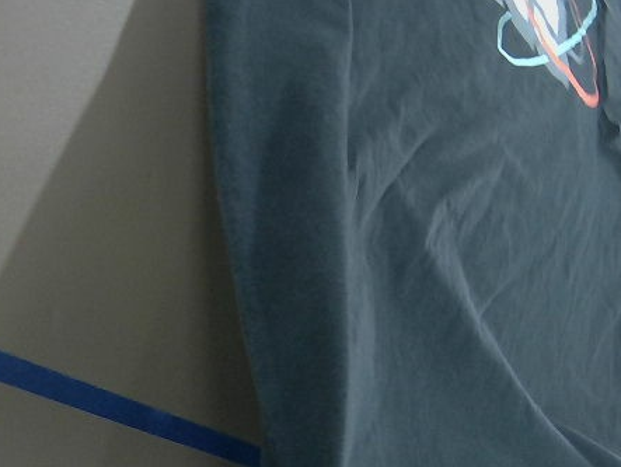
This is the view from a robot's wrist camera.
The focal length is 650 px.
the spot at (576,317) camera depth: 20.3 in
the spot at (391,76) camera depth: 14.7 in
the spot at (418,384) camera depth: 14.2 in
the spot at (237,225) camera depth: 10.6 in
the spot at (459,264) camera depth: 15.9 in
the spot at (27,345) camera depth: 9.2 in
